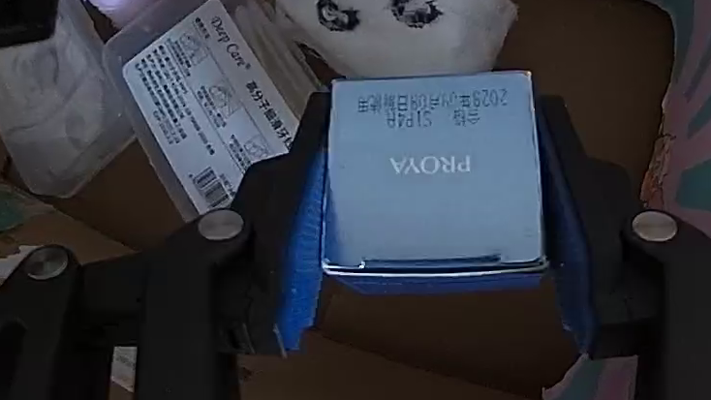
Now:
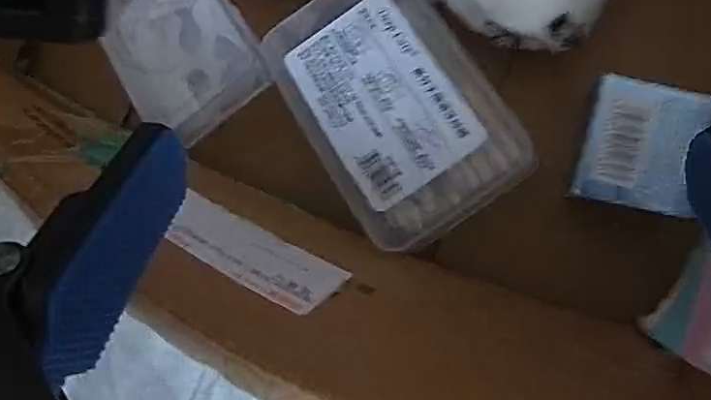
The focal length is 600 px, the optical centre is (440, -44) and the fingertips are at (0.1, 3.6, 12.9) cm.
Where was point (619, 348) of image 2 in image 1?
out of view
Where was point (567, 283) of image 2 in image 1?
[467, 348]
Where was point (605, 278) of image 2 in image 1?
[505, 345]
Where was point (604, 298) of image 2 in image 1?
[503, 367]
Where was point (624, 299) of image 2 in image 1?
[527, 371]
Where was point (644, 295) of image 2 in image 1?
[553, 368]
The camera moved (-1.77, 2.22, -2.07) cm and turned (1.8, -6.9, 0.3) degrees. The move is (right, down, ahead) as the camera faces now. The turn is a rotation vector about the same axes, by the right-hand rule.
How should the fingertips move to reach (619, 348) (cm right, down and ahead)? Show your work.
Same point in image 1: out of view, so can't triangulate
Estimated depth: about 18.0 cm
Right of the camera: about 6.6 cm
Down from the camera: about 14.5 cm
Offset = (right, down, depth) - fingertips = (6.6, 14.5, 18.0) - (0.1, 3.6, 12.9) = (6.5, 10.9, 5.1) cm
Is that point where the fingertips would close? no
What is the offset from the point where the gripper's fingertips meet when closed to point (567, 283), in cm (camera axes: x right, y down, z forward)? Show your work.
Same point in image 1: (467, 348)
Lens distortion: too large to triangulate
Estimated depth: about 21.4 cm
Right of the camera: about 5.1 cm
Down from the camera: about 13.3 cm
Offset = (right, down, depth) - fingertips = (5.1, 13.3, 21.4) - (0.1, 3.6, 12.9) = (5.0, 9.7, 8.5) cm
Is that point where the fingertips would close? no
